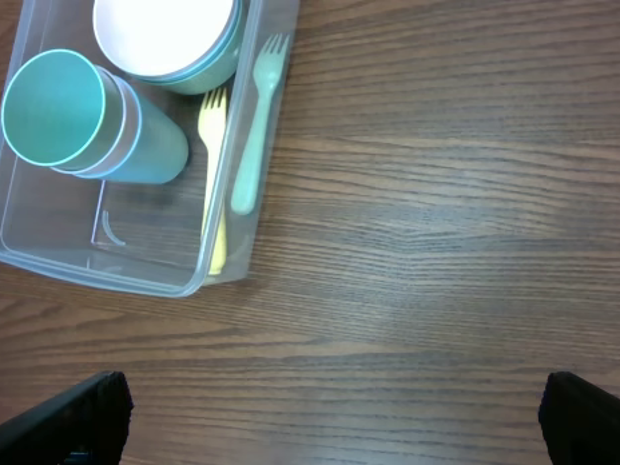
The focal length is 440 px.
What left-right and up-down translation of the end effector aligns it with the teal cup at column 60, row 108, leaving depth alone?
Answer: left by 7.6 in and up by 1.1 in
gripper cam: up or down to line up with the light blue fork at column 269, row 68?
Answer: up
Measured only along the gripper's pointing direction, how far away from the fingertips is the light blue fork at column 269, row 68?
Answer: 10.5 in
The container at column 116, row 238, relative to the gripper: left side or right side?
Answer: left
